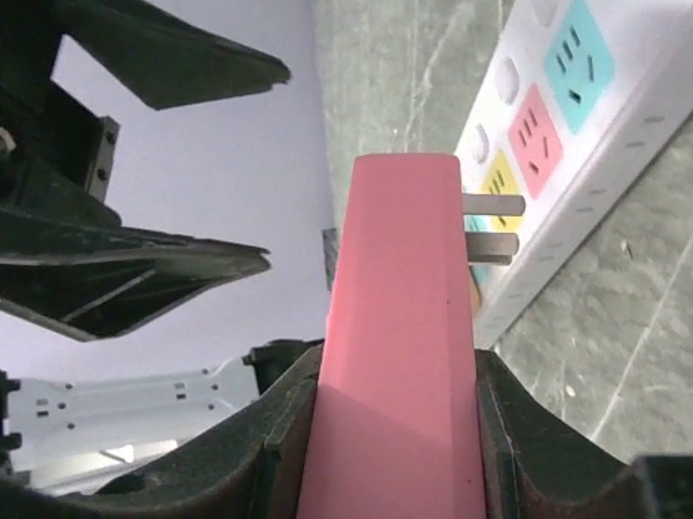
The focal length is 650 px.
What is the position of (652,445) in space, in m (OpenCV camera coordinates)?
(0.126, 0.077, 0.248)

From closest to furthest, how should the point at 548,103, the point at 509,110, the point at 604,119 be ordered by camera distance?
the point at 604,119, the point at 548,103, the point at 509,110

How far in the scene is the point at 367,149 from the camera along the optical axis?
0.64 meters

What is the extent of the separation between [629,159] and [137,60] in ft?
0.69

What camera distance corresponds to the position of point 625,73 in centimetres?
18.5

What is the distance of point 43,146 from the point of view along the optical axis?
29.5cm

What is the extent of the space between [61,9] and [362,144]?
1.313ft

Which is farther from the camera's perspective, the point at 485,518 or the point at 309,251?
the point at 309,251

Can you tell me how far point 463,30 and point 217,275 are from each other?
209mm

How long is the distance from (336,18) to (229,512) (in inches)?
26.17

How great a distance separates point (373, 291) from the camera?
0.14 metres

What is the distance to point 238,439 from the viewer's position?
9.2 cm

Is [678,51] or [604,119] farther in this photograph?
[604,119]

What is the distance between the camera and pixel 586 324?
285mm

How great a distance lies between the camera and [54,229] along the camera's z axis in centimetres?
23.4

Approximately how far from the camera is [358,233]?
0.501ft

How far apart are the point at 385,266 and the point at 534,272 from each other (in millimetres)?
168

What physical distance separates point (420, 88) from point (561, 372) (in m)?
0.23

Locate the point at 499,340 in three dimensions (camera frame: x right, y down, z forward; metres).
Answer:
(0.095, 0.050, 0.388)

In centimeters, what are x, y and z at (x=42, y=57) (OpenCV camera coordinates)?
(-12.0, -8.1, 27.8)

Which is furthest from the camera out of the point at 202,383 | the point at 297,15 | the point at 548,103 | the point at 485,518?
the point at 297,15

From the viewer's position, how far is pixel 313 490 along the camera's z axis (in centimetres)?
10.1

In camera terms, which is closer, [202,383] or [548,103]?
[548,103]
